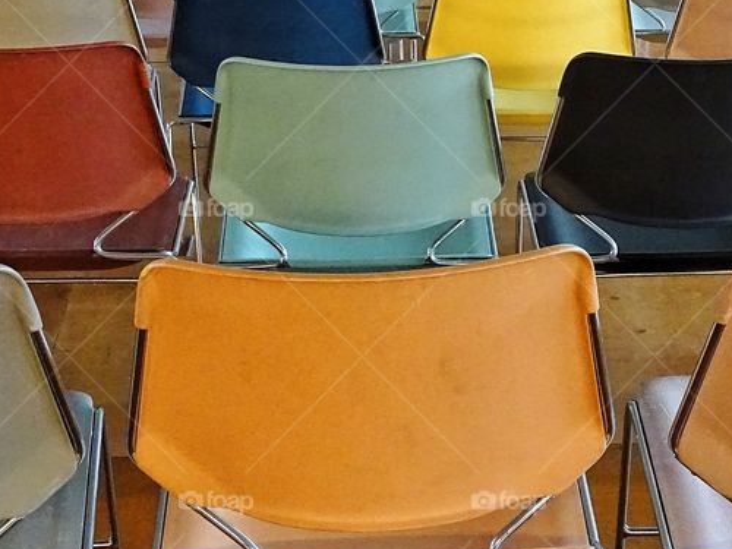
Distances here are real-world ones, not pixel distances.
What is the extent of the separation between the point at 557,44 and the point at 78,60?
148cm

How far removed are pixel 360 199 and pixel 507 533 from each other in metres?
1.11

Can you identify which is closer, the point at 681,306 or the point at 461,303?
the point at 461,303

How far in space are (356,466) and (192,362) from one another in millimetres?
264

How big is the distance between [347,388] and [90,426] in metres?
0.72

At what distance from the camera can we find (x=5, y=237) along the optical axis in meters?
3.11

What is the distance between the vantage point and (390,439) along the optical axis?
1.84 m

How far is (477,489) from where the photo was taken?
6.22ft

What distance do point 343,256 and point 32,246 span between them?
0.69 m

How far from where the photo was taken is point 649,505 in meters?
3.01

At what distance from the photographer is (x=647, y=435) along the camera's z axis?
2.27 metres

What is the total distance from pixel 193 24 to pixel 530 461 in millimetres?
2247

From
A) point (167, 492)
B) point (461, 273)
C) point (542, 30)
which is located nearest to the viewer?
point (461, 273)

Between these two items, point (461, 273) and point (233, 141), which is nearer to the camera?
point (461, 273)

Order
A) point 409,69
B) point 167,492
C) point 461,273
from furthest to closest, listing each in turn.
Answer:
point 409,69 → point 167,492 → point 461,273

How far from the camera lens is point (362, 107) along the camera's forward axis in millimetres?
2789

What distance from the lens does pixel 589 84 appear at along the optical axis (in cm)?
276

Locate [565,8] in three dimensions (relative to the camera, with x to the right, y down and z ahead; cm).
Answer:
(55, -74, 371)

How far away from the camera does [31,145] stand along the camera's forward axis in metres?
2.92

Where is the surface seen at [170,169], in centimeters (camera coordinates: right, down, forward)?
(-43, -23, 303)

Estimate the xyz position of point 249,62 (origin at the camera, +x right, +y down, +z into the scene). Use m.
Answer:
(-0.23, -0.43, 2.77)

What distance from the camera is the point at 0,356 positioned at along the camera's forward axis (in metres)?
1.84

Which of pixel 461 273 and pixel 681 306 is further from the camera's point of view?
pixel 681 306
